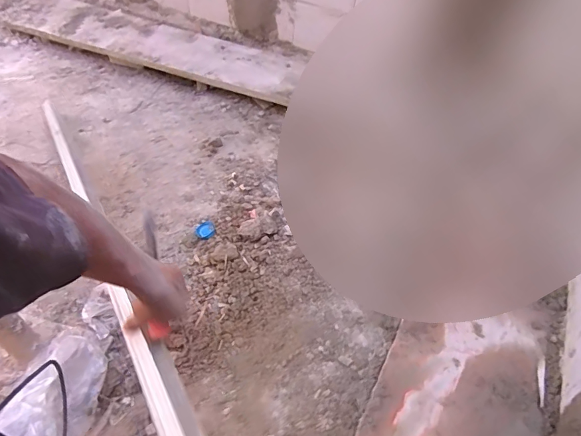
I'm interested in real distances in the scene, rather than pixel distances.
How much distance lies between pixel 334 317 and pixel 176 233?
1.801 feet

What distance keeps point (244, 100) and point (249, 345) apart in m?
1.10

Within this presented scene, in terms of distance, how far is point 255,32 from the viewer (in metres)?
1.76

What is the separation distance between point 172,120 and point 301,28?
657 millimetres

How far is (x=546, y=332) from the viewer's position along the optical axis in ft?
2.89

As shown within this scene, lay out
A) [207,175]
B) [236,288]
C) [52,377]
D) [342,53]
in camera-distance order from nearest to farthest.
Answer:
1. [52,377]
2. [236,288]
3. [207,175]
4. [342,53]

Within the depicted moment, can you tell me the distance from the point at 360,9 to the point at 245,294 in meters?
1.16

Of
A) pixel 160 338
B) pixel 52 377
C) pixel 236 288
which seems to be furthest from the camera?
pixel 236 288

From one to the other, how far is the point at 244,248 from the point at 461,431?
0.68 meters

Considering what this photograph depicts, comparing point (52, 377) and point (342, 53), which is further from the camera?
point (342, 53)

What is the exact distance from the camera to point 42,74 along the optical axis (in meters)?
1.80

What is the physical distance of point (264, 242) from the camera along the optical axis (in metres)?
1.17

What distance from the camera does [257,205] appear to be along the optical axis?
50.38 inches

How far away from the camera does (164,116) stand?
5.355 ft

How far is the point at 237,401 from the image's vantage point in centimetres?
83.1

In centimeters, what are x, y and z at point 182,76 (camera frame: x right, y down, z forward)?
(-47.0, -61.3, 173.2)

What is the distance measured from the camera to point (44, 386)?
0.81 meters

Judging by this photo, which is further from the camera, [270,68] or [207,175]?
[270,68]

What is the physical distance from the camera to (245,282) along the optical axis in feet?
3.46

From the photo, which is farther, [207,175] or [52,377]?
[207,175]

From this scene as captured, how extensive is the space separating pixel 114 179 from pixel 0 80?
3.067 ft

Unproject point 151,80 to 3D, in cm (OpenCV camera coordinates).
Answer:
(-62.6, -61.8, 179.6)

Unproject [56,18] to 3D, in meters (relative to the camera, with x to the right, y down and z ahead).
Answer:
(-1.143, -0.975, 1.949)
